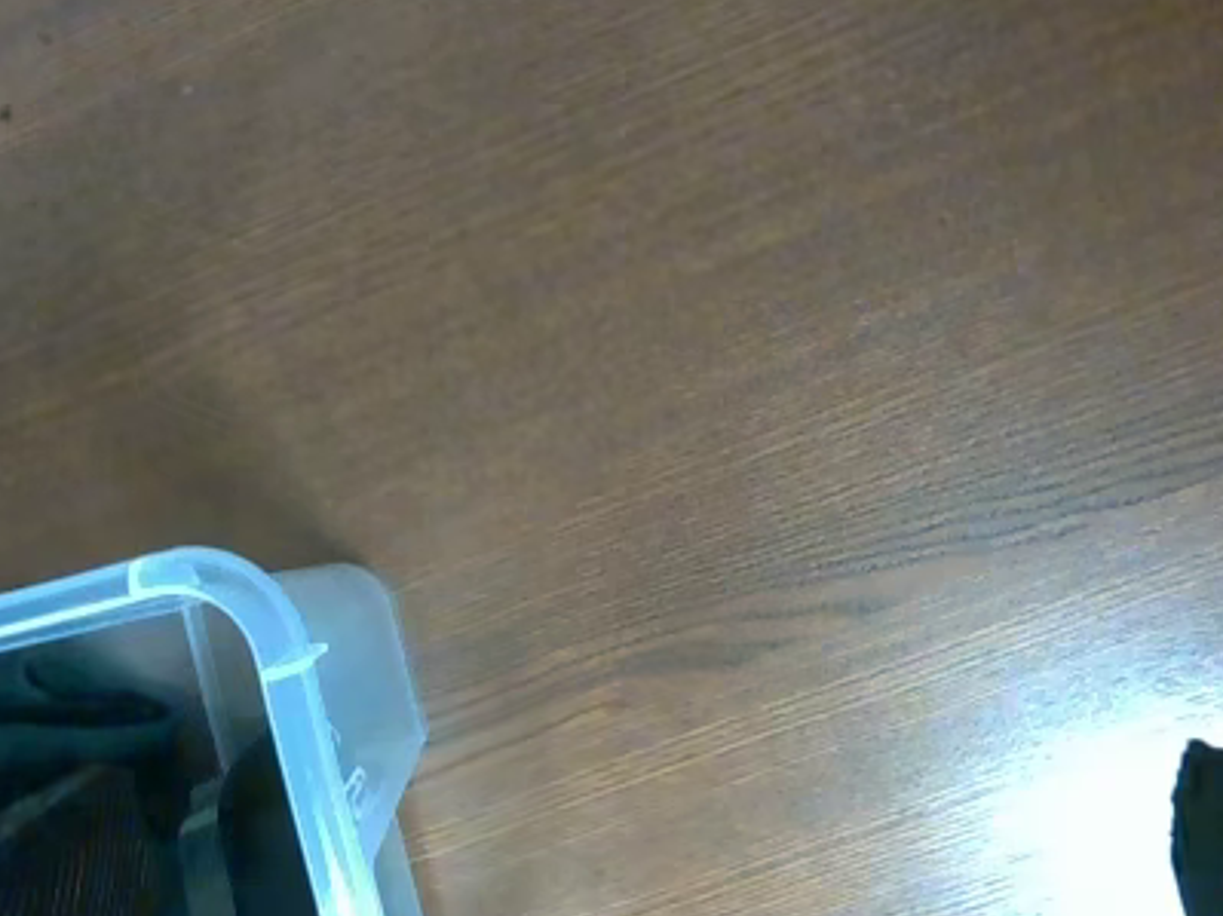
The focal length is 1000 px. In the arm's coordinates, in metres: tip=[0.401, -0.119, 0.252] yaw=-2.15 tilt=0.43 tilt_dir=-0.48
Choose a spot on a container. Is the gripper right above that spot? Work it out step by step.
Container: at (295, 660)
Spot straight below the gripper: (655, 551)
Error right in the picture ~ -0.080 m
Error up in the picture ~ -0.013 m
Picture right, in the arm's axes = (cos(yaw), sin(yaw)) = (cos(-2.15), sin(-2.15)) = (-0.547, -0.837)
Picture up, in the arm's axes = (-sin(yaw), cos(yaw)) = (0.837, -0.547)
Move = error right * picture right + error up * picture up = -0.080 * (-0.547, -0.837) + (-0.013) * (0.837, -0.547) = (0.033, 0.074) m
Target = tip + move = (0.401, -0.119) + (0.033, 0.074) = (0.434, -0.045) m
Length of the move = sqrt(0.033**2 + 0.074**2) = 0.081 m
Lined up (within 0.02 m)? 0.081 >= 0.02, so no
